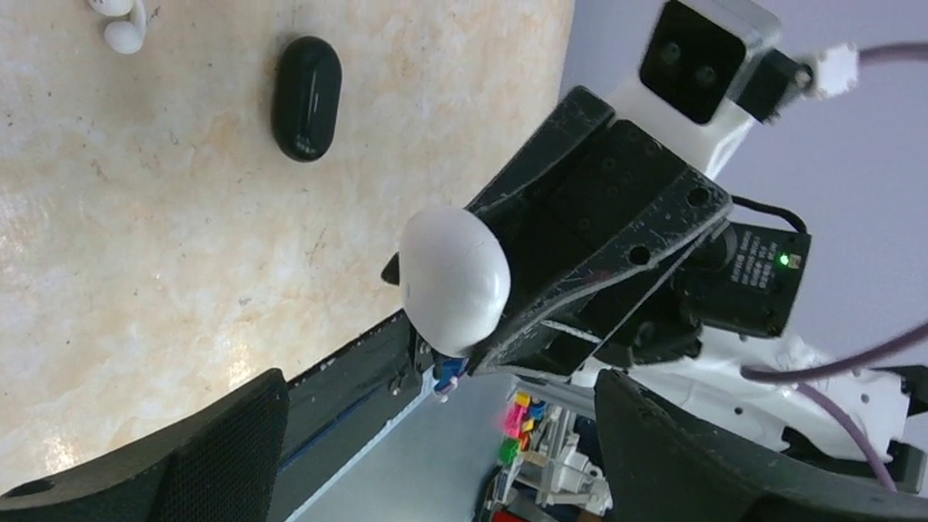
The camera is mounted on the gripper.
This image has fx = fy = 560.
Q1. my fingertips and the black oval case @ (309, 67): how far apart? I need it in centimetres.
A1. 22.2

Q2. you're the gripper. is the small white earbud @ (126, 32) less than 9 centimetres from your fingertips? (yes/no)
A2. No.

